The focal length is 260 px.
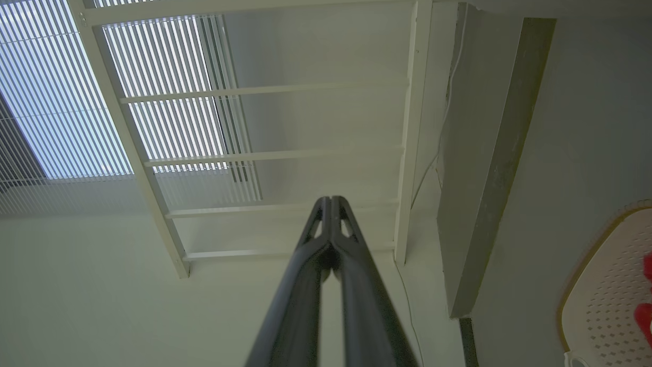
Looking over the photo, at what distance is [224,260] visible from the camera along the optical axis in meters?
1.001

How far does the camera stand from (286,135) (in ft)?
3.327

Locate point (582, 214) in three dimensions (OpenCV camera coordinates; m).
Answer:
(0.490, 0.059, 0.478)

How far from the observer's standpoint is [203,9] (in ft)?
2.025

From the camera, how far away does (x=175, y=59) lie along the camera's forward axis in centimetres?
74.5

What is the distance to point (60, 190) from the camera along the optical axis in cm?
110.6

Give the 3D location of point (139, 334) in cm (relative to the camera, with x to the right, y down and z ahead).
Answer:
(-69.6, 56.3, 92.1)

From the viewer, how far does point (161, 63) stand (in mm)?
747

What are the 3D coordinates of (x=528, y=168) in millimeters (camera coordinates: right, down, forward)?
(488, -36, 615)

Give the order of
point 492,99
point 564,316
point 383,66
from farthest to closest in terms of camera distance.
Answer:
point 383,66
point 492,99
point 564,316

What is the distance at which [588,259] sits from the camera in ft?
1.086

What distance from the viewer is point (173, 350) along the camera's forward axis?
2.954 ft

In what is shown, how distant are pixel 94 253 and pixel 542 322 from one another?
1.536m

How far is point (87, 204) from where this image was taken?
1.131 meters

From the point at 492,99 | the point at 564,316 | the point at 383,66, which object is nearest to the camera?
the point at 564,316

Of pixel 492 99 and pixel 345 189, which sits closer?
pixel 492 99

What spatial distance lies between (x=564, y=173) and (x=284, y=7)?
72.1 cm

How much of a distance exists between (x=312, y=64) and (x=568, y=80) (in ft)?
2.302

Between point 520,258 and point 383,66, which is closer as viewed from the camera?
point 520,258

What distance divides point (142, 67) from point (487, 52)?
0.957 m

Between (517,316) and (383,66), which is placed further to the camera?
(383,66)

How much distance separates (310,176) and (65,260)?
108.4 centimetres

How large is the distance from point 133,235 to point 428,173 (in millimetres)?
1255
